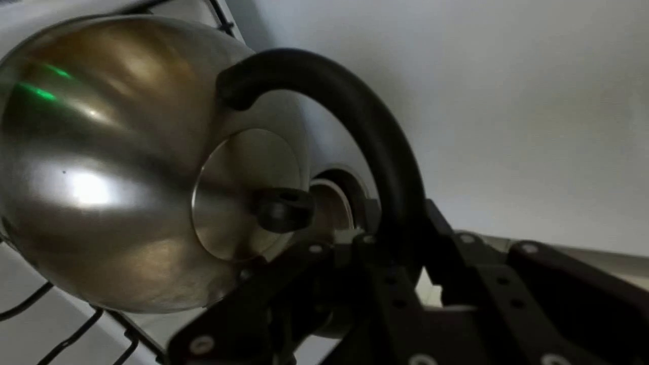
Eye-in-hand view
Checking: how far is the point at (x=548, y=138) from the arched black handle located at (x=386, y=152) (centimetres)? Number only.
47.3

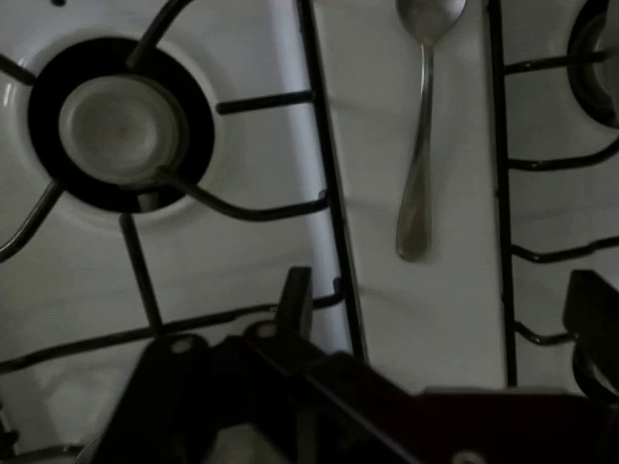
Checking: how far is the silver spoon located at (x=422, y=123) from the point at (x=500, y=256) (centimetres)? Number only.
10.6

